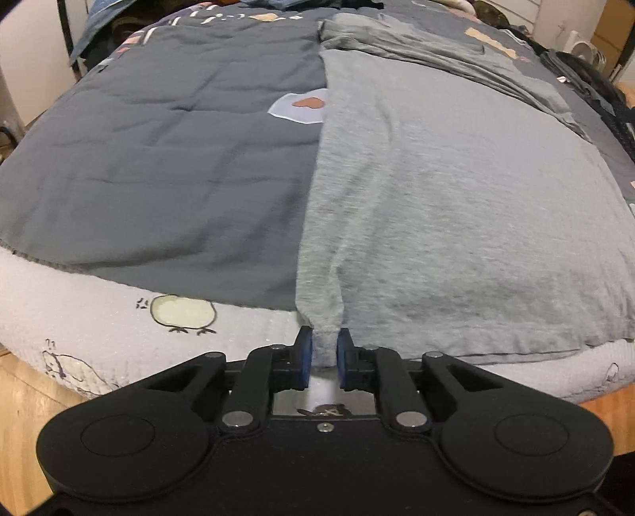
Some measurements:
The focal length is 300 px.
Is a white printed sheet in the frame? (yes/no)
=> Yes
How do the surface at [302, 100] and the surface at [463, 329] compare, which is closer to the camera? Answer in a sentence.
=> The surface at [463, 329] is closer to the camera.
